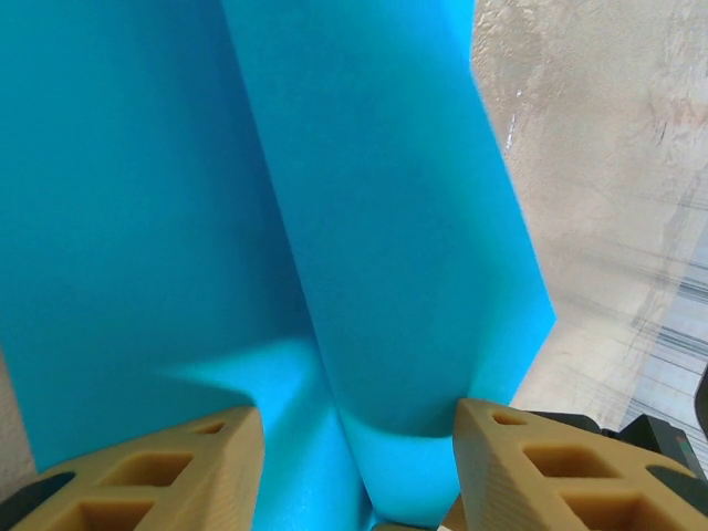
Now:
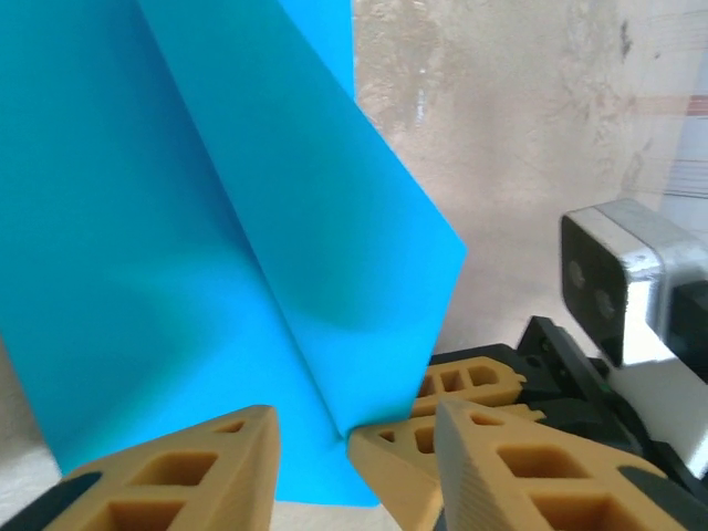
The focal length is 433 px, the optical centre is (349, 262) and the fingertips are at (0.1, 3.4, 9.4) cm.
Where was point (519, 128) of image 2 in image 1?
[599, 154]
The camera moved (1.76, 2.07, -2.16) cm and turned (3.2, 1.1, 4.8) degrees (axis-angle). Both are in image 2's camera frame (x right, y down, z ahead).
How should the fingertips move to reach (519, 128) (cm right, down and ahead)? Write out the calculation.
In image 1: (599, 154)
Lens distortion: small
With the camera's turn undone = (599, 154) rotated by (-3.2, -1.1, -4.8) degrees = (576, 161)
Shift in x = 576 - 519 = 57 px
Pixels from centre = 576 - 349 = 227 px
Depth = (focal length · move right - pixels from centre · move ahead) / shift = (433 · 1.76 - 227 · (-2.16)) / 57 = (762.08 - (-490.32)) / 57 = 1252.4 / 57 = 22.0 cm
Right of the camera = (x - centre x) · depth / focal length = (519 - 349) · 22.0 / 433 = 8.6 cm
Down from the camera = (y - centre y) · depth / focal length = (128 - 262) · 22.0 / 433 = -6.8 cm
Offset = (right, down, depth) - fingertips = (8.6, -6.8, 22.0) - (0.1, 3.4, 9.4) = (8.5, -10.2, 12.6) cm
Between the fingers? no
